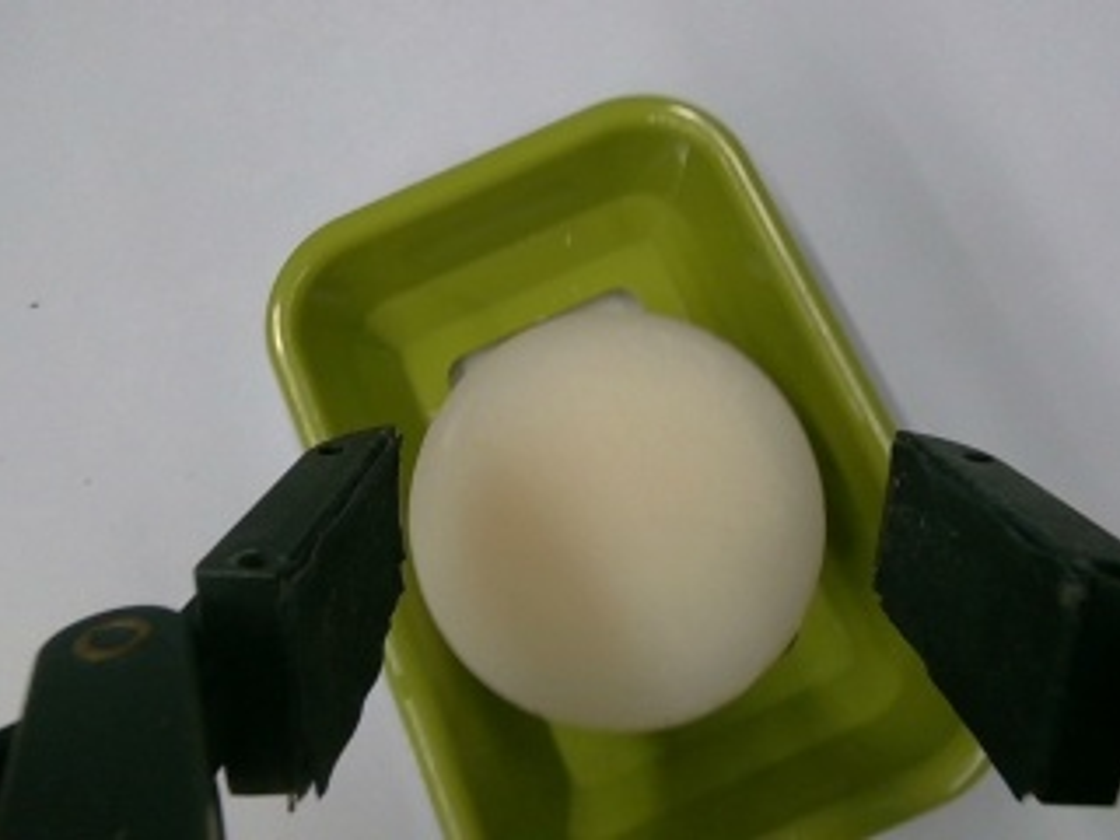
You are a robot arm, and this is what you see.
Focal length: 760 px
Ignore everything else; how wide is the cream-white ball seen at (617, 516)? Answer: About 6.4cm.
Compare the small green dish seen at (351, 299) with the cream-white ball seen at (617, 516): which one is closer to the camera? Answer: The cream-white ball.
